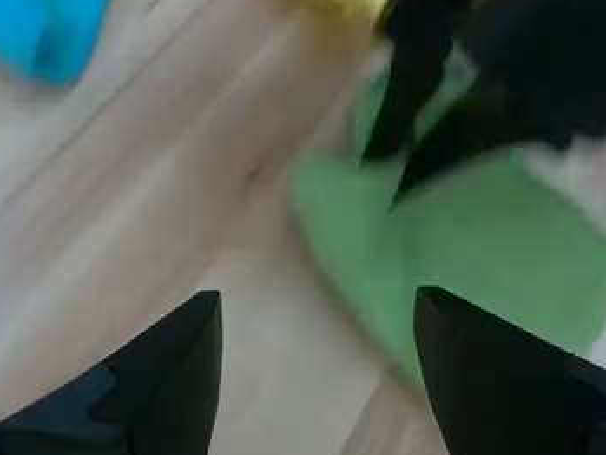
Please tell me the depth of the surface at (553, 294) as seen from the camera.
about 291 millimeters
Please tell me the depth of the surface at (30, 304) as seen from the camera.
about 198 millimeters
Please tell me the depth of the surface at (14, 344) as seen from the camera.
about 193 millimeters
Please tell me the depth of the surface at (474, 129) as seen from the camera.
about 216 millimeters
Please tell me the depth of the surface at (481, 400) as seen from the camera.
about 82 millimeters
